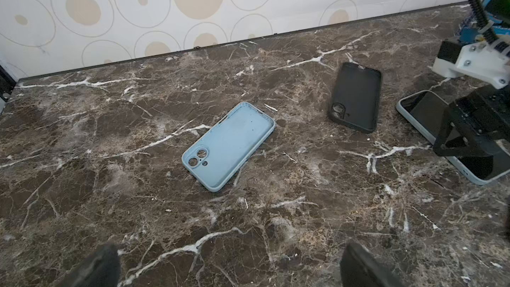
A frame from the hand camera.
My fingers vs the black phone case located at (x=353, y=107): how far apart, left to right? Roughly is fine. right: 21 cm
Which side of the fingers is the light blue case located at (x=214, y=158) on, and how far over? Roughly is fine. left: 2 cm
How far laterally do the gripper fingers have to travel to be aligned with the white bracket located at (x=481, y=63)? Roughly is fine. right: 32 cm
How far ahead, along the approach direction, is the white bracket located at (x=481, y=63) from the gripper fingers? Roughly is fine. 23 cm
how much further forward from fingertips to the light blue case located at (x=214, y=158)
Roughly is fine. 23 cm
What forward distance along the tool axis separates the fingertips from the black phone case located at (x=353, y=107)? Roughly is fine. 30 cm
